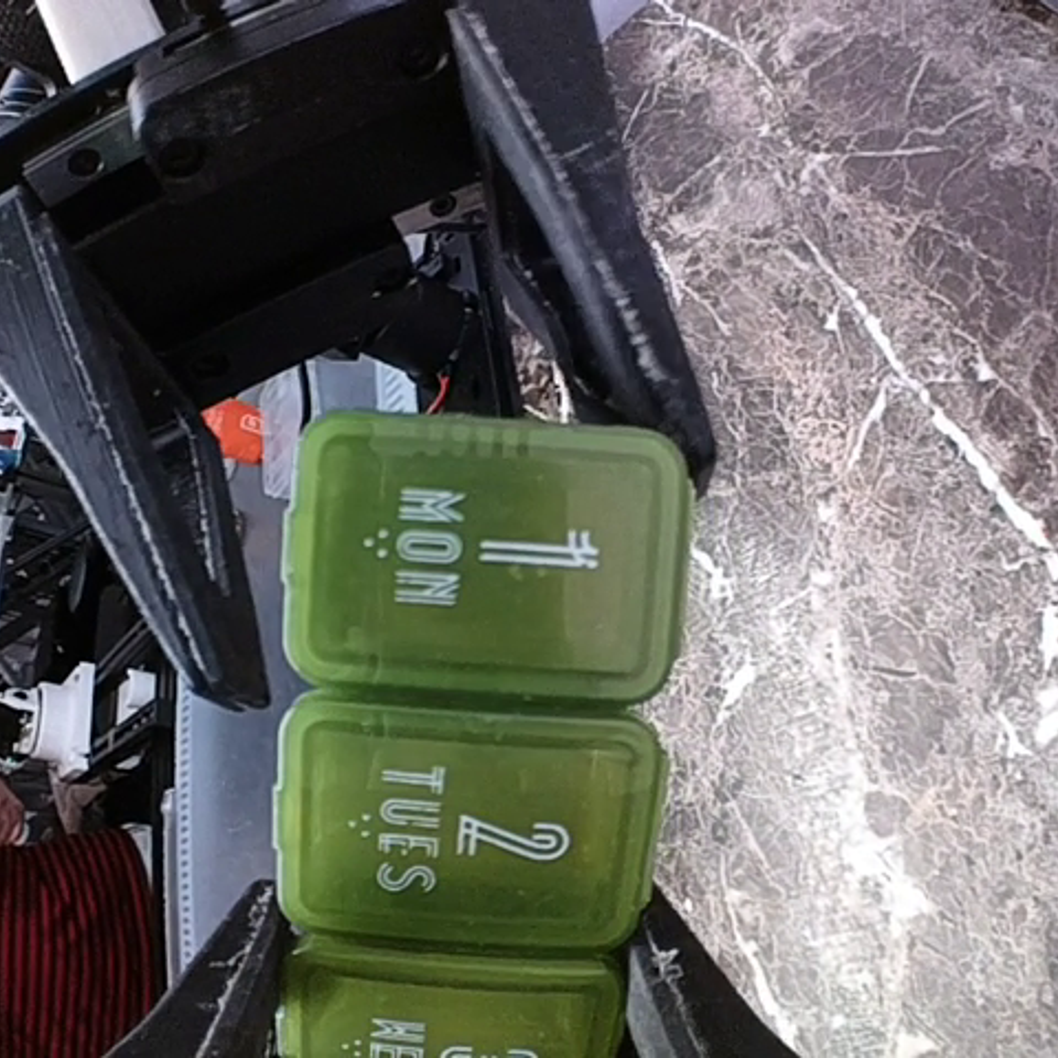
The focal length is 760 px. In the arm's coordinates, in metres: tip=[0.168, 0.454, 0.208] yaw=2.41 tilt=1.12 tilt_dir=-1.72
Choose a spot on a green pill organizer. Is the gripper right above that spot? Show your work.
Green pill organizer: at (474, 556)
Going straight down, the gripper lands at: (889, 834)
Gap right in the image ≈ 0.029 m (measured in the arm's xy plane; from this camera angle, the point appears left of the landing spot)
Gap up in the image ≈ 0.038 m
Image right, in the arm's axes = (cos(yaw), sin(yaw)) = (cos(2.41), sin(2.41)) = (-0.744, 0.668)
Image up, in the arm's axes = (-sin(yaw), cos(yaw)) = (-0.668, -0.744)
Move = gap right × image right + gap up × image up = 0.029 × (-0.744, 0.668) + 0.038 × (-0.668, -0.744) = (-0.047, -0.009) m
New position = tip + move = (0.168, 0.454) + (-0.047, -0.009) = (0.121, 0.445) m
Length of the move = √((-0.047)² + (-0.009)²) = 0.048 m
Lined up (within 0.02 m)? 0.048 ≥ 0.02, so no
